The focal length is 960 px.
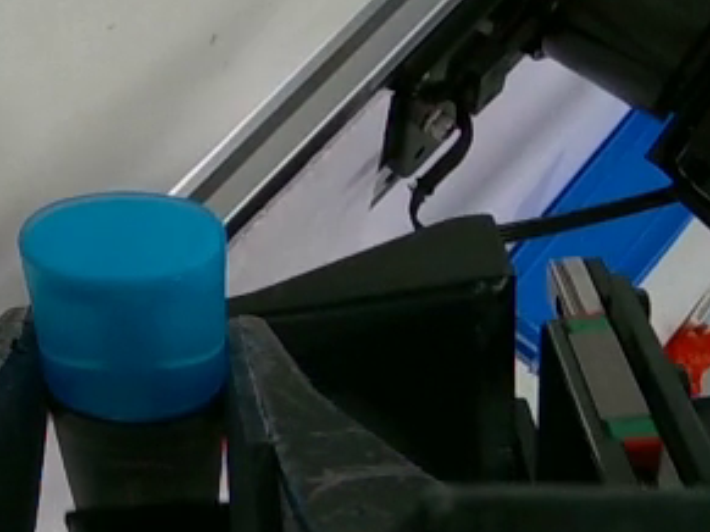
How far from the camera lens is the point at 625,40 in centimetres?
36.7

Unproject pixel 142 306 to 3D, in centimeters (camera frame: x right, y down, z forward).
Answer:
(-2.7, 0.5, 12.0)

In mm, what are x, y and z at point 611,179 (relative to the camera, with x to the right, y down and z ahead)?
(192, -67, 779)

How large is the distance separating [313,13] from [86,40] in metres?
0.087

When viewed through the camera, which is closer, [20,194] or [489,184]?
[20,194]

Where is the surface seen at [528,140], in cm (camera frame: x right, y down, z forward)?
(9.7, -7.2, 57.3)

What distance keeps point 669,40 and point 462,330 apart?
0.213 meters

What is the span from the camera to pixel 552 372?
0.564ft

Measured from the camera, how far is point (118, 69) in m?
0.191

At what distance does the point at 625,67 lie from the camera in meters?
0.371

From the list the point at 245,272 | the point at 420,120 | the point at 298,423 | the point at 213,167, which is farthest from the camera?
the point at 420,120

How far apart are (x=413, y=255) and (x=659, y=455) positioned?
0.058 m

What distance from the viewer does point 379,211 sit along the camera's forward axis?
41.5 cm

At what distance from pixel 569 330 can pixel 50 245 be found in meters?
0.091

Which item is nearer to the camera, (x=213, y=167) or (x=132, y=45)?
(x=132, y=45)

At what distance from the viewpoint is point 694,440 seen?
150mm

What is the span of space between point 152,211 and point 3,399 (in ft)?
0.104

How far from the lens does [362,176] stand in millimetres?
364

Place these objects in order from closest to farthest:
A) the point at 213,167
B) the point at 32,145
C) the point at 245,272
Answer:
the point at 32,145 → the point at 213,167 → the point at 245,272

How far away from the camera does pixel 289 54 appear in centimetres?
25.3

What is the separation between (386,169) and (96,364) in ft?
0.882

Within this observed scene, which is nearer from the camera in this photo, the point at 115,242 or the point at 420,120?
the point at 115,242

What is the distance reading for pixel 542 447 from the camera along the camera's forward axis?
18.5 centimetres
